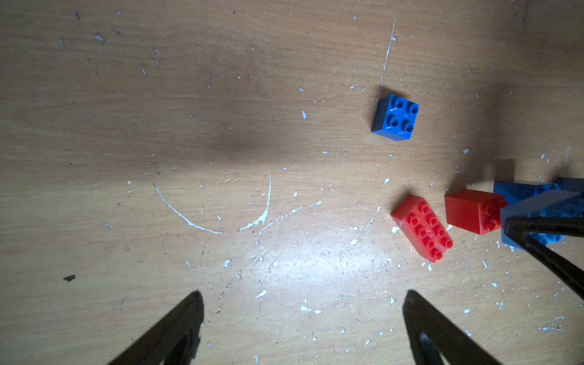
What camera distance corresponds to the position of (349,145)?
207 millimetres

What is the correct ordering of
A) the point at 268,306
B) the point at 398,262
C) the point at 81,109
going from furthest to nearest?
the point at 398,262, the point at 268,306, the point at 81,109

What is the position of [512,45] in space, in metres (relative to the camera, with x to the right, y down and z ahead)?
(0.246, -0.147, 0.232)

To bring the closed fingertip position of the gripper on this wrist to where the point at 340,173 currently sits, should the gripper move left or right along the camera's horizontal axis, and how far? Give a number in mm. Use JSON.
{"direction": "right", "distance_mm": 46}

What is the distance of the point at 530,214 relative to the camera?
0.580ft

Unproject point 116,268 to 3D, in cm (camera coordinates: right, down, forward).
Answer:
(-15.6, 7.0, 17.8)

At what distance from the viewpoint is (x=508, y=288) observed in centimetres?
28.0

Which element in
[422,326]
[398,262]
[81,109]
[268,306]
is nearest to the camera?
[422,326]

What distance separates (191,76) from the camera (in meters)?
0.17

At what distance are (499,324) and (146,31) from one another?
0.52 meters

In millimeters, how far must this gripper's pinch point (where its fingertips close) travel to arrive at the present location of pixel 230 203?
117

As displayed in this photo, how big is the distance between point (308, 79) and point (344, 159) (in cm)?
8.0

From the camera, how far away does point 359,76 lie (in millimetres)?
200

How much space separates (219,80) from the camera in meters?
0.17

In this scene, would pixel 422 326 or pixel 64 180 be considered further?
pixel 64 180

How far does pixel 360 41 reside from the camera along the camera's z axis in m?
0.20

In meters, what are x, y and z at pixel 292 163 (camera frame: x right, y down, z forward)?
(-0.003, -0.017, 0.197)

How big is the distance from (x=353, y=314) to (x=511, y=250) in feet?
0.76

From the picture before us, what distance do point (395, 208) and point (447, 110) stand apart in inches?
4.56

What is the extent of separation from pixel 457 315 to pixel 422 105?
0.839ft

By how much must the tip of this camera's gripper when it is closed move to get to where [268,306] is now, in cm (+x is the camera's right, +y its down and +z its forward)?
(-2.8, 6.8, 11.6)

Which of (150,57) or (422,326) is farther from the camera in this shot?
(150,57)

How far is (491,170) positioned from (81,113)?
0.42 metres

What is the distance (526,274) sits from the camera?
0.931ft

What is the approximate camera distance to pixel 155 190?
17.6cm

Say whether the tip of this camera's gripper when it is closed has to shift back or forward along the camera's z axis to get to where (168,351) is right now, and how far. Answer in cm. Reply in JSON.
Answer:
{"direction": "back", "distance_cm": 2.3}

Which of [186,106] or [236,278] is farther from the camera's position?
[236,278]
